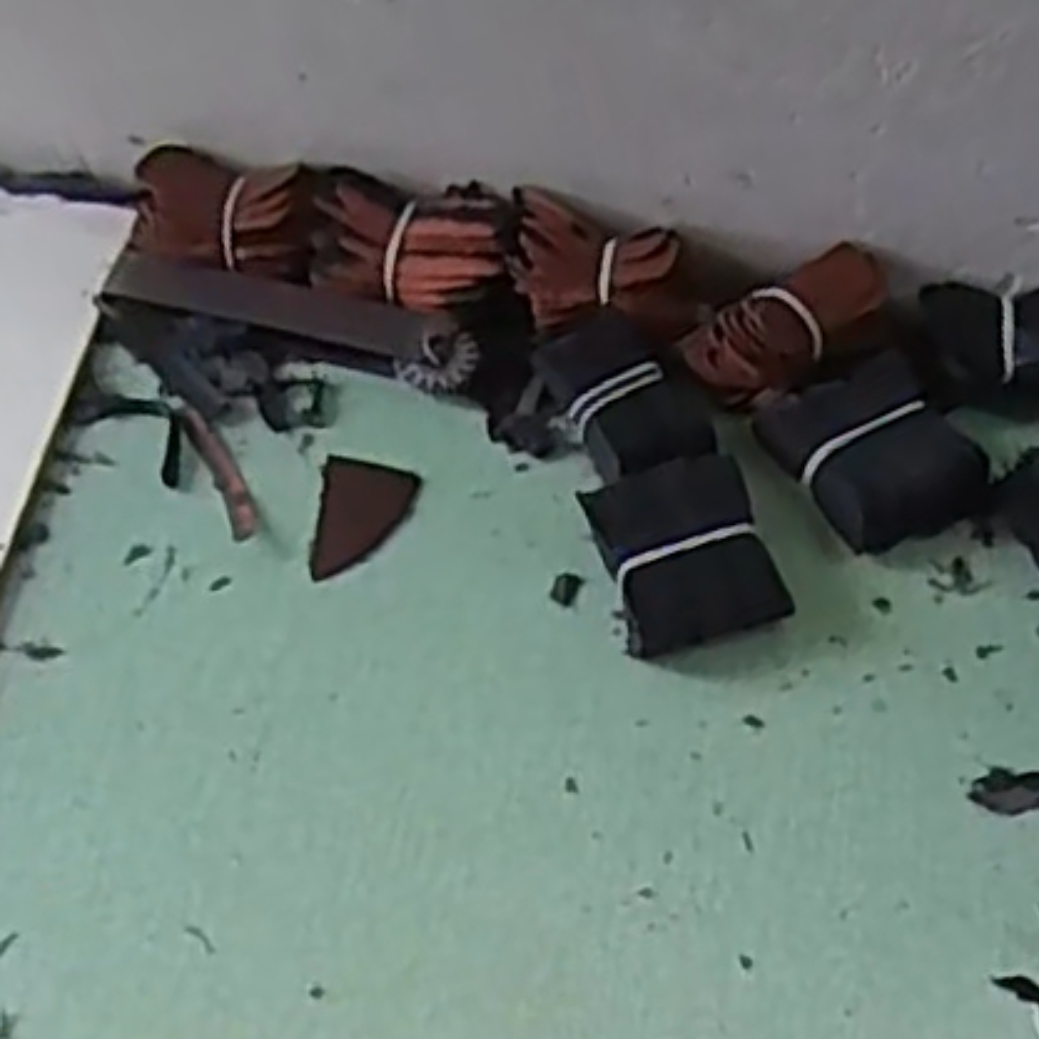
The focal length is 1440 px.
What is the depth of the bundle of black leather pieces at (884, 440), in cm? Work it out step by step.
Opposite edges: (816, 383), (942, 531)
Physical size ≈ 7.6 cm
Size in the image = √((942 - 816)² + (531 - 383)²) = 194 px
Depth = focal length × physical size / size in the image = 1440 × 7.6 / 194 = 56.4 cm
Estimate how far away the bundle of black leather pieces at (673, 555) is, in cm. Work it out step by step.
Opposite edges: (657, 466), (716, 641)
Physical size ≈ 6.9 cm
Size in the image = √((716 - 657)² + (641 - 466)²) = 185 px
Depth = focal length × physical size / size in the image = 1440 × 6.9 / 185 = 53.7 cm
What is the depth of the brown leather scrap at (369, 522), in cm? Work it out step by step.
Opposite edges: (331, 455), (331, 578)
Physical size ≈ 4.8 cm
Size in the image = 578 - 455 = 123 px
Depth = focal length × physical size / size in the image = 1440 × 4.8 / 123 = 56.2 cm
